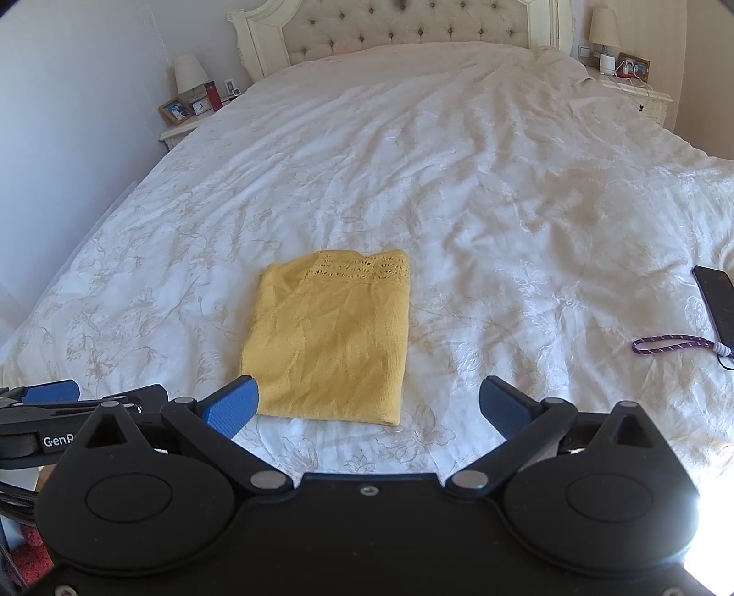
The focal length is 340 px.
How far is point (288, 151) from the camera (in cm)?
76.2
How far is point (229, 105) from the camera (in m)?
1.112
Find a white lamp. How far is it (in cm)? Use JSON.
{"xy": [189, 73], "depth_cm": 144.2}
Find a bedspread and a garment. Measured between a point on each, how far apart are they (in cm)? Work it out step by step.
Bedspread: pixel (554, 222), depth ~ 45.8 cm
Garment: pixel (325, 350), depth ~ 38.2 cm
Difference across the image ~ 37.5 cm
Depth difference = 45.8 - 38.2 = 7.6 cm
Distance = sqrt(difference across the image**2 + depth difference**2) = sqrt(37.5**2 + 7.6**2) = 38.3 cm
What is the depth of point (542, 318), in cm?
36.7
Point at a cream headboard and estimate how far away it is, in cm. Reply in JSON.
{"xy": [281, 34], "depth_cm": 137.0}
